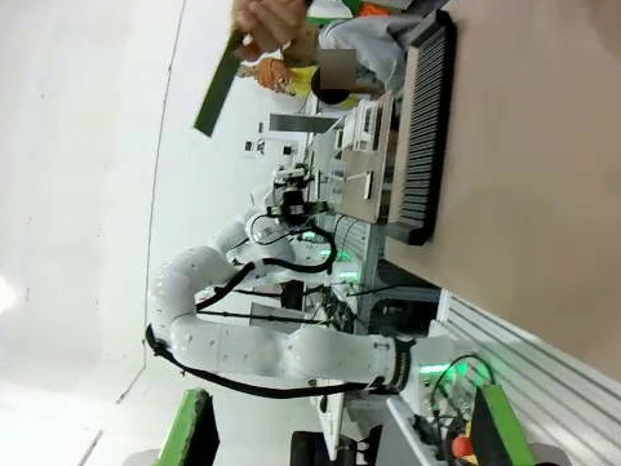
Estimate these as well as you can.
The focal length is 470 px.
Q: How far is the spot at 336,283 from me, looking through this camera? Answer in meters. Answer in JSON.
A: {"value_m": 2.16}
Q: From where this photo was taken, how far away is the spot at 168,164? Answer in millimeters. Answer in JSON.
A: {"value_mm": 5192}
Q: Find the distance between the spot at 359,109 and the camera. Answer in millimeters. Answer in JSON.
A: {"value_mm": 2442}
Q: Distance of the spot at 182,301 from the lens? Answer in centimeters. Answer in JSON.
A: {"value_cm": 100}
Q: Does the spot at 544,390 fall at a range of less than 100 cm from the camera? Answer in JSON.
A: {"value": true}
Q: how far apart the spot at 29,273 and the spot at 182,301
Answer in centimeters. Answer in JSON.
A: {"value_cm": 515}
